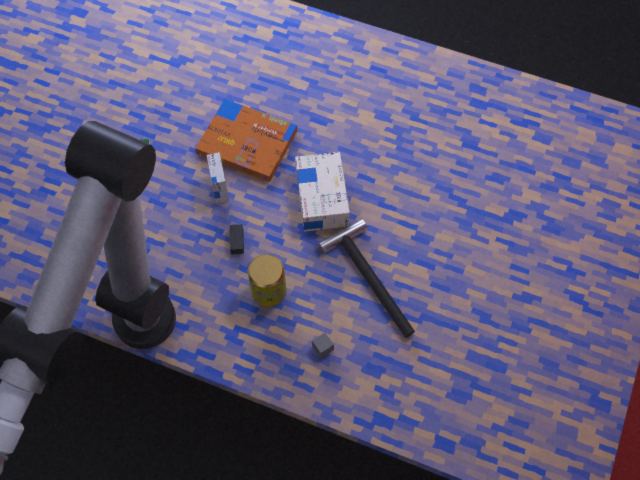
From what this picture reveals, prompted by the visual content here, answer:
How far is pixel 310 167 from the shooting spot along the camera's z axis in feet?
6.281

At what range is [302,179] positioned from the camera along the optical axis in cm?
190.1

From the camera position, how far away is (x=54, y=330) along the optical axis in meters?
1.407

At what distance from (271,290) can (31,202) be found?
61.2cm

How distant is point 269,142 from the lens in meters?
1.990

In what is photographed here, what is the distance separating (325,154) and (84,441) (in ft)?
3.504

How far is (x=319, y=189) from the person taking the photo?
1.890 meters

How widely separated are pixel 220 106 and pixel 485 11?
4.434 feet

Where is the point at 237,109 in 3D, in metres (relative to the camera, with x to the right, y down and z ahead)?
(-0.192, -0.304, 2.032)

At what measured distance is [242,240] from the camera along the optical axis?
1881mm

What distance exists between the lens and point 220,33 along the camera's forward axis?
7.103ft

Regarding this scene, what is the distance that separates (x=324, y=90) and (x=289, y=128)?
151mm

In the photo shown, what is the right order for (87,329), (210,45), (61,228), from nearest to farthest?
(61,228)
(87,329)
(210,45)

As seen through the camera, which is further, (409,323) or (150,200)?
(150,200)

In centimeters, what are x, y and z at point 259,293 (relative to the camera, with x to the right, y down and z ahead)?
(-12.3, 10.9, 177.6)

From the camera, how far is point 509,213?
6.341 feet

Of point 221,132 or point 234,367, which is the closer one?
point 234,367
